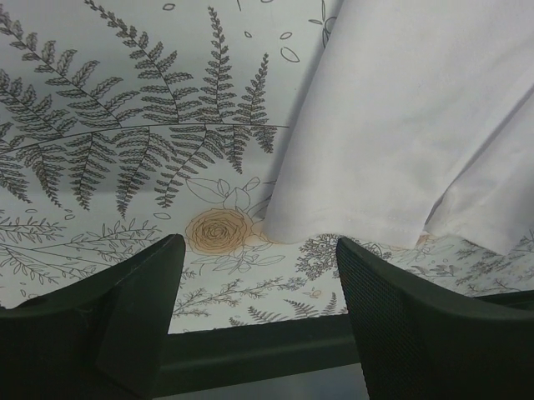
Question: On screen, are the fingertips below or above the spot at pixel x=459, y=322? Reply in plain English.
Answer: In the photo, the fingertips are above the spot at pixel x=459, y=322.

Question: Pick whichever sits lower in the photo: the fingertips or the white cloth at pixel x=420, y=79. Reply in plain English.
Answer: In the photo, the fingertips appear lower than the white cloth at pixel x=420, y=79.

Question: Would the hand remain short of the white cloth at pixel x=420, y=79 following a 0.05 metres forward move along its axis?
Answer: Yes.

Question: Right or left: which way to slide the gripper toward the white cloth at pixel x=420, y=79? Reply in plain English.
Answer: Relative to the gripper, the white cloth at pixel x=420, y=79 is on the right.

